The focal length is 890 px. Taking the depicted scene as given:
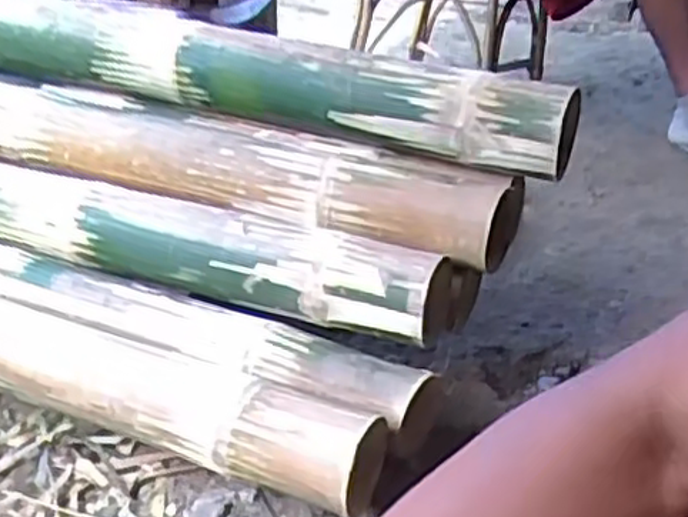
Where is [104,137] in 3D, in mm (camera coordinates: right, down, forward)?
(-309, -154, 1192)

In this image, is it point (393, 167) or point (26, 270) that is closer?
point (393, 167)

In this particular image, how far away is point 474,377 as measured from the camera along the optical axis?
3.740ft

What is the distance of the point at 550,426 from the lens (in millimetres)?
377

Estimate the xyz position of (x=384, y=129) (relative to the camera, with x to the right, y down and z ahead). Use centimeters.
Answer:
(5.2, -15.9, 113.1)

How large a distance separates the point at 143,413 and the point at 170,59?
0.52 m

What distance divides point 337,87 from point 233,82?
6.37 inches

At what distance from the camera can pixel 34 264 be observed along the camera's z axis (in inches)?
47.21

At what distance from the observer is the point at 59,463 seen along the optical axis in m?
1.03

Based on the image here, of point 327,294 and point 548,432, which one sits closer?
point 548,432

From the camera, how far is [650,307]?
1338 millimetres

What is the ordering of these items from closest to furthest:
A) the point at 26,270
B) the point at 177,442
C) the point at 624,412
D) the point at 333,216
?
the point at 624,412 < the point at 177,442 < the point at 333,216 < the point at 26,270

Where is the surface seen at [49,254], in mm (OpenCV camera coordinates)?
(-386, -2, 1198)

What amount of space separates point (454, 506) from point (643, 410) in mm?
94

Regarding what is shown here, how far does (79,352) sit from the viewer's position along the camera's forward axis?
1.01 metres

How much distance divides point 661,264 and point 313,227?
682 millimetres

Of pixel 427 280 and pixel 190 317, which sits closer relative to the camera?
pixel 427 280

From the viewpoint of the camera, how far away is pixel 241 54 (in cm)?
119.1

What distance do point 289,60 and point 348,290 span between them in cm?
34.9

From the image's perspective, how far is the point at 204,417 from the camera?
0.91 metres

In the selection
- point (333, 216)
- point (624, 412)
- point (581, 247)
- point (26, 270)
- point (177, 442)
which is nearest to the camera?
point (624, 412)

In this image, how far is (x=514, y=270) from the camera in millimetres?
1445
